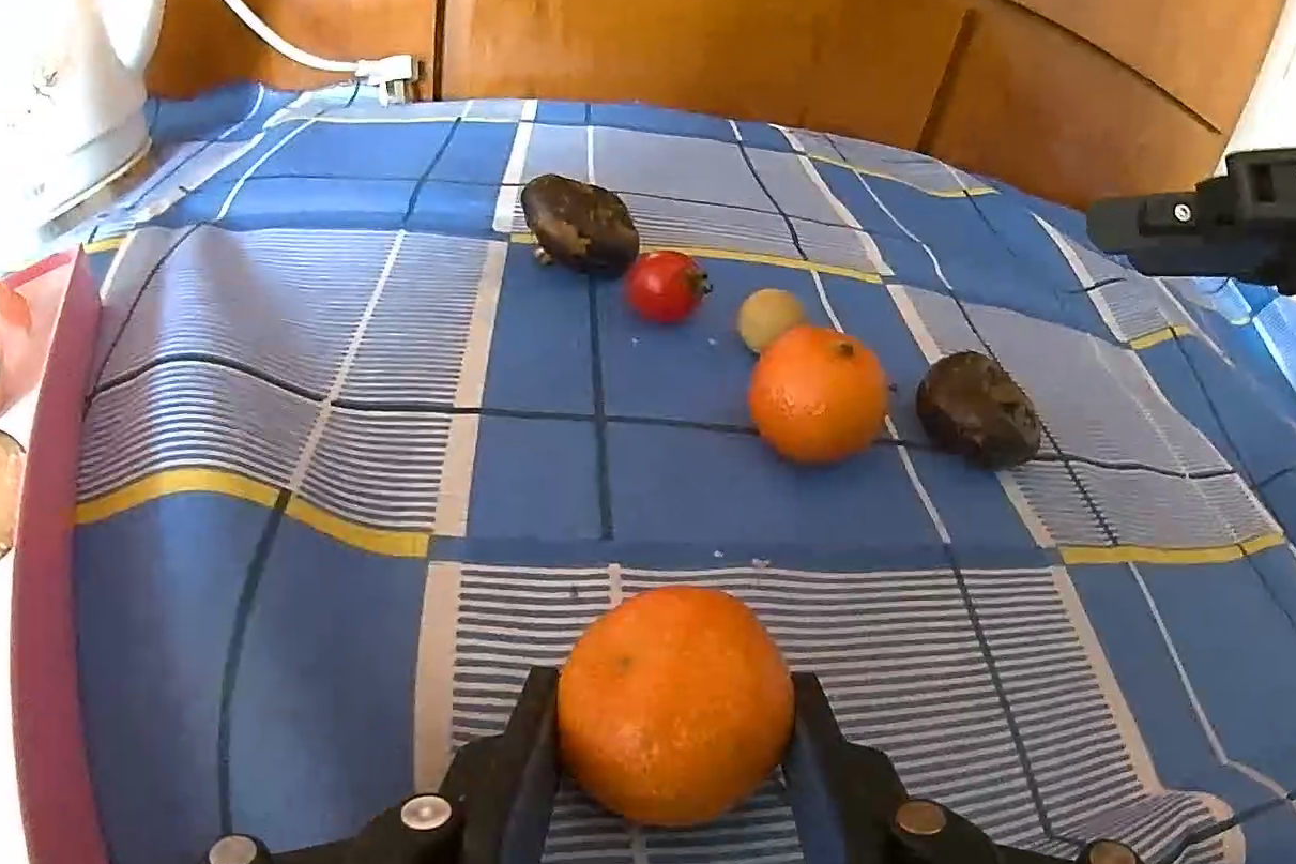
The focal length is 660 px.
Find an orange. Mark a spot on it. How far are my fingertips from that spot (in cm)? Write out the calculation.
Where the fingertips would meet: at (668, 688), depth: about 13.1 cm
Orange: at (672, 691), depth: about 9.6 cm
Forward = object depth - fingertip depth = 9.6 - 13.1 = -3.5 cm
Right of the fingertips: about 0.1 cm
Down from the fingertips: about -0.9 cm
Total distance = sqrt(forward^2 + right^2 + down^2) = sqrt((-3.5)^2 + 0.1^2 + (-0.9)^2) = 3.6 cm
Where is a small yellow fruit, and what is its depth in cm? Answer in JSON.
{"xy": [773, 309], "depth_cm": 21.0}
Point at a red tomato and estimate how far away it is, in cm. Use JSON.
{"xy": [666, 285], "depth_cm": 21.0}
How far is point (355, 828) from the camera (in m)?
0.092
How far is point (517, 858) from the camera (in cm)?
7.3
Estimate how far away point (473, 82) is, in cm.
38.3
